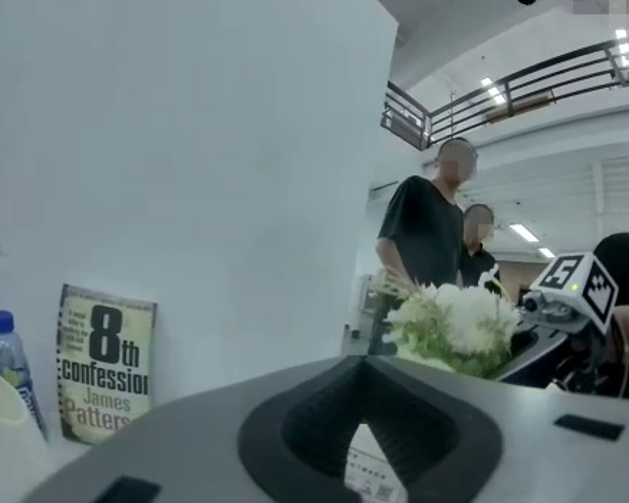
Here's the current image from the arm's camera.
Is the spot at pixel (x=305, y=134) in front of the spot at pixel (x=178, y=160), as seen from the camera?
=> no
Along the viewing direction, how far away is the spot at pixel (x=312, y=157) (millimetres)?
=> around 455 mm
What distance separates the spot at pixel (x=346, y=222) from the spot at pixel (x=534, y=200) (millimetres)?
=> around 3796 mm
